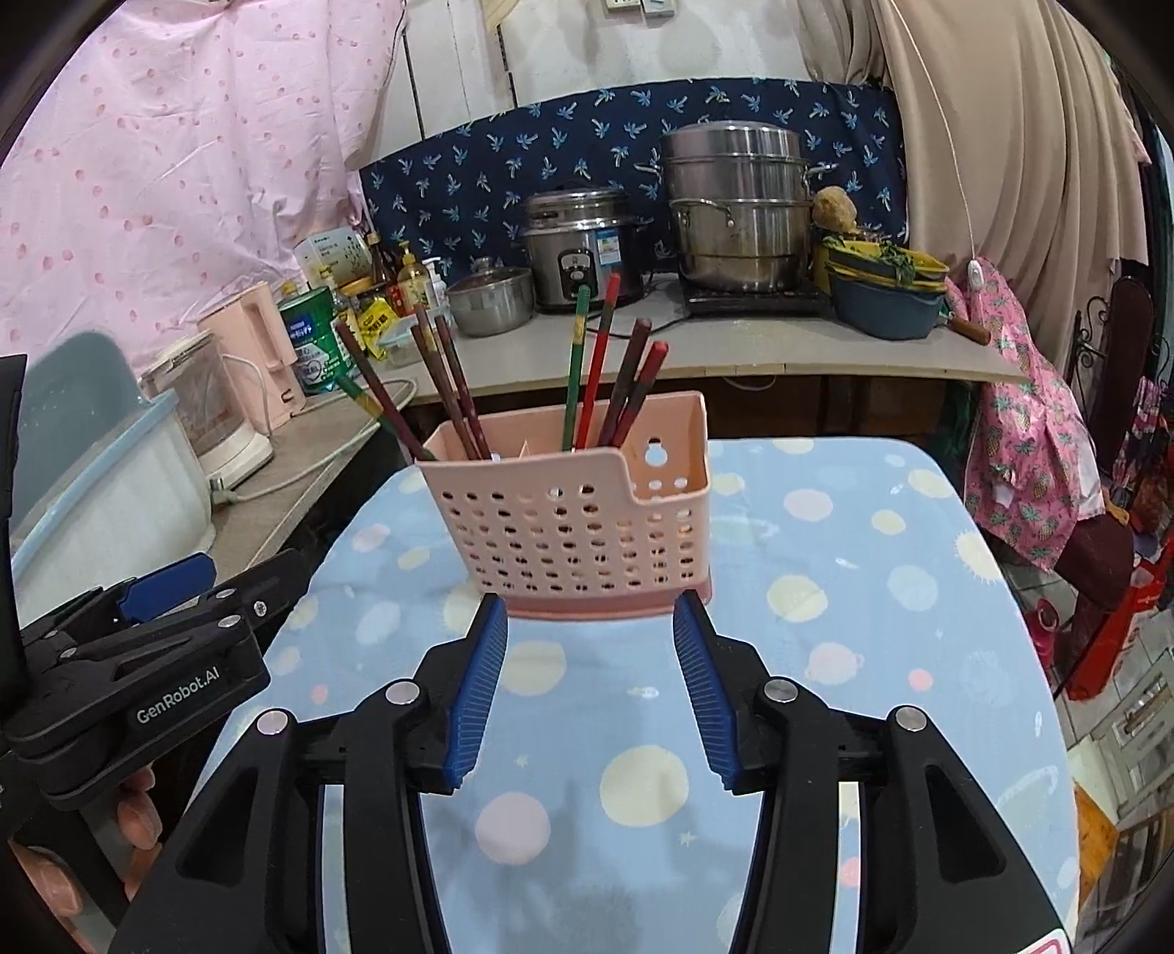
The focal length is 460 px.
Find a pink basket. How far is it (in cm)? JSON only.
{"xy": [601, 531], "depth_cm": 28.7}
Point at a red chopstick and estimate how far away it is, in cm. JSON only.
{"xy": [658, 349], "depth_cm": 20.0}
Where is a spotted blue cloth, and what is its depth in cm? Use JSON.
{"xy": [593, 833], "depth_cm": 20.8}
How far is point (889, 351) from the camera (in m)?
0.593
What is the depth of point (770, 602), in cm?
31.7
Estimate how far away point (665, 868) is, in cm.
18.4
